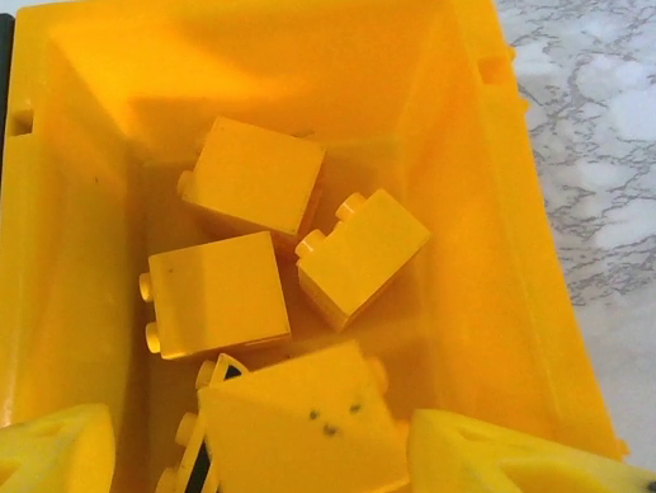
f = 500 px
| approach-axis distance from the jaw tips to the yellow bin at pixel (487, 186) | 1.5 in |
| TCP approach offset of the yellow lego at pixel (310, 440) | 0.8 in |
| lateral correction for the yellow bin at pixel (487, 186) | 2.0 in right |
| the yellow lego at pixel (310, 440) left/right of gripper | Right |
